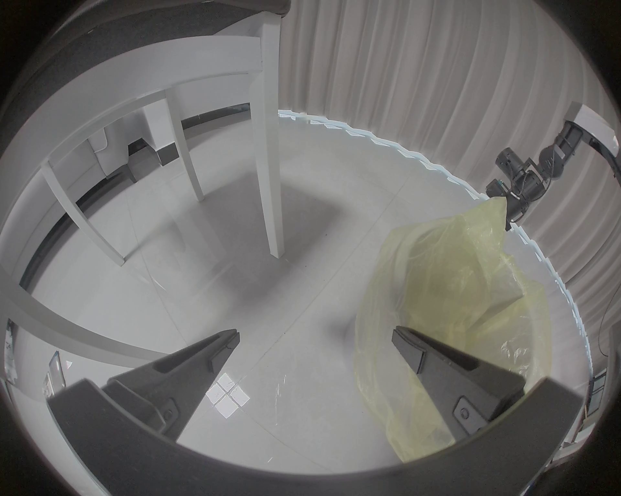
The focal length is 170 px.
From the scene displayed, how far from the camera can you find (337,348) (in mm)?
295

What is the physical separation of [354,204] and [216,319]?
1.709 feet

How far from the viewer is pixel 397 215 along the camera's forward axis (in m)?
0.55

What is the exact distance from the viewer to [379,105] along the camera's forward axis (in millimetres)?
906

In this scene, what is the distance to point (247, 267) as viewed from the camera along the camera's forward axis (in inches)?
15.01

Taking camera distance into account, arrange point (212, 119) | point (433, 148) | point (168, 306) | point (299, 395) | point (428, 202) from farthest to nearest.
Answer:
1. point (212, 119)
2. point (433, 148)
3. point (428, 202)
4. point (168, 306)
5. point (299, 395)

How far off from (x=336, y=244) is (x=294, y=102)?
5.093 feet

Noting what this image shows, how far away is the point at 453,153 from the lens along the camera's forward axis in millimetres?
787

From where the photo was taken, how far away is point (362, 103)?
94.5cm

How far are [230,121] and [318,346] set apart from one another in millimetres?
1672

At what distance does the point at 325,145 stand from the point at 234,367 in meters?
1.04

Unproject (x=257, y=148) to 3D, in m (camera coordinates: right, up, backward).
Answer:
(-0.073, 0.136, -0.198)

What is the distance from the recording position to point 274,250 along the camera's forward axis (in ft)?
1.25

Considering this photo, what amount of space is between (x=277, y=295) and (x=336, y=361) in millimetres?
182

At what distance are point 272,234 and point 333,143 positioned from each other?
2.834 feet

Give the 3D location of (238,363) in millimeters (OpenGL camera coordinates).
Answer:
(-138, -216, -260)

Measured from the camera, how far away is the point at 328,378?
260 millimetres

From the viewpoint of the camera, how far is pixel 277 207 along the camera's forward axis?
0.29 metres

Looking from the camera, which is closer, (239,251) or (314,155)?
(239,251)

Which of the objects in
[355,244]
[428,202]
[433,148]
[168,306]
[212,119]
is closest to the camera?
[168,306]

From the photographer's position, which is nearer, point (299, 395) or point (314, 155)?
point (299, 395)

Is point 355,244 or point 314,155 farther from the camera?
point 314,155

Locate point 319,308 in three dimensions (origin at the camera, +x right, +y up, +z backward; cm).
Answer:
(1.5, -12.6, -34.1)
